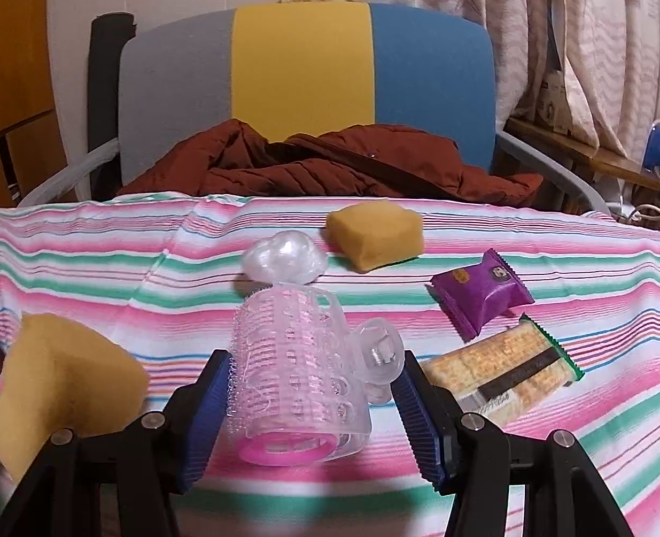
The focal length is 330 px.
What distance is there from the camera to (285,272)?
0.197 m

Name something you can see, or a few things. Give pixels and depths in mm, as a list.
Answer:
- pink hair roller [297,376]: 98 mm
- purple snack packet [479,293]: 193 mm
- dark red jacket [330,162]: 456 mm
- cracker pack [501,376]: 147 mm

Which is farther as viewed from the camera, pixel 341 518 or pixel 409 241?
pixel 409 241

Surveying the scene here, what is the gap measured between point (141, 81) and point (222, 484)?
39.47 inches

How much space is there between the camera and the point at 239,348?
0.112 metres

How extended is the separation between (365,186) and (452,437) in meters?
0.409

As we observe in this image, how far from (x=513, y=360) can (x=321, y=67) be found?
2.655ft

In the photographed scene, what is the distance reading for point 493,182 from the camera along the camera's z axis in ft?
1.515

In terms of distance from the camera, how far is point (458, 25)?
2.325ft

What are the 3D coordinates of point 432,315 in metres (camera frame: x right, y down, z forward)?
(0.068, 0.031, 0.209)

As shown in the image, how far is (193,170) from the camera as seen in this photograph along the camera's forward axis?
0.452 meters

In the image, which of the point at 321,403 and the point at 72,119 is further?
the point at 72,119

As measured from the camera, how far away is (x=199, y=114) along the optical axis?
2.503 ft

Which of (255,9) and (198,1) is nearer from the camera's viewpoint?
(255,9)

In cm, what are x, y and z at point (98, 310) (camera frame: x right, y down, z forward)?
(-16.6, 3.0, 19.4)

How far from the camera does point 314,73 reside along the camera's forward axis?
73.2cm

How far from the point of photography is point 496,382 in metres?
0.144

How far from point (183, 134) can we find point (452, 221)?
771 mm
